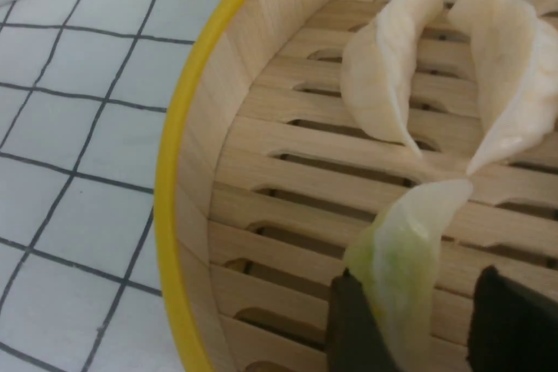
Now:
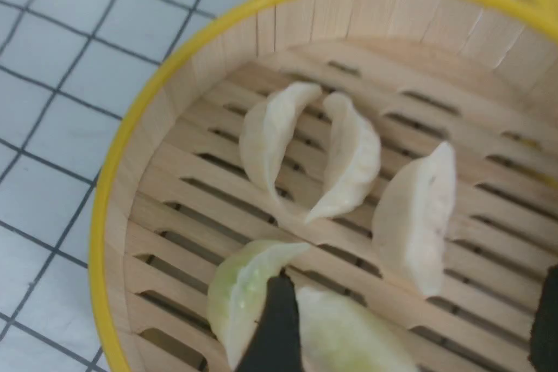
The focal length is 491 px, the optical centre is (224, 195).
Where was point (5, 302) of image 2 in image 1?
[70, 357]
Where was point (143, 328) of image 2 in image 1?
[249, 362]
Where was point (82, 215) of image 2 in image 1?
[152, 233]
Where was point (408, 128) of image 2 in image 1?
out of view
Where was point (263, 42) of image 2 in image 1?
out of view
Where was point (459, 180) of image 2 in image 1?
out of view
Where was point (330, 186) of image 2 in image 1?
[499, 110]
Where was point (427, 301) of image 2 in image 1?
out of view
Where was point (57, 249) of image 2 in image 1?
[127, 280]
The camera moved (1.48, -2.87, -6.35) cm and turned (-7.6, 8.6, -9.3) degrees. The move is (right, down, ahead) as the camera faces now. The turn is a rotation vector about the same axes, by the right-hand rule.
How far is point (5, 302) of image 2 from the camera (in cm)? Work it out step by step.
Match in image 1: (70, 357)
Lens distortion: small
Without the rotation = (70, 357) rotated by (7.6, -8.6, 9.3) degrees = (-29, 262)
Disparity in y = 262 - 302 = -40 px
Pixels from centre = 262 - 195 = 67 px
Depth = (focal length * move down - pixels from centre * move ahead) / disparity = (491 * (-2.87) - 67 * (-6.35)) / (-40) = (-1409.17 - (-425.45)) / (-40) = -983.72 / (-40) = 24.6 cm
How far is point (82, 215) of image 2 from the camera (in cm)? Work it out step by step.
Match in image 1: (152, 233)
Lens distortion: small
Without the rotation = (152, 233) rotated by (7.6, -8.6, 9.3) degrees = (75, 149)
Disparity in y = 149 - 215 = -66 px
Pixels from centre = 149 - 195 = -46 px
Depth = (focal length * move down - pixels from centre * move ahead) / disparity = (491 * (-2.87) - (-46) * (-6.35)) / (-66) = (-1409.17 - 292.1) / (-66) = -1701.27 / (-66) = 25.8 cm
